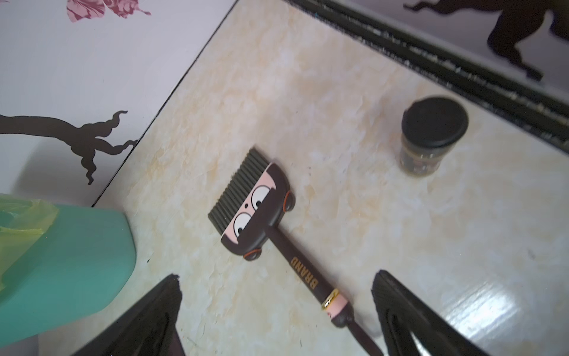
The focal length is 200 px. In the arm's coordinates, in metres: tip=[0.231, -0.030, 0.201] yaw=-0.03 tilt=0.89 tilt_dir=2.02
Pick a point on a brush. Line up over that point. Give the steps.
Brush: pixel (289, 253)
Spot straight below the gripper: (346, 251)
Error right in the picture ≈ -0.073 m
Error up in the picture ≈ -0.003 m
Picture right, in the arm's axes = (cos(yaw), sin(yaw)) = (cos(-0.03), sin(-0.03)) = (1.000, -0.030)
Picture up, in the arm's axes = (-sin(yaw), cos(yaw)) = (0.030, 1.000)
Move = error right * picture right + error up * picture up = -0.073 * (1.000, -0.030) + (-0.003) * (0.030, 1.000) = (-0.073, -0.001) m
New position = tip + move = (0.231, -0.030) + (-0.073, -0.001) = (0.158, -0.031) m
Distance to move = sqrt((-0.073)^2 + (-0.001)^2) = 0.073 m
Lined up to begin with (within 0.02 m)? 0.073 >= 0.02, so no
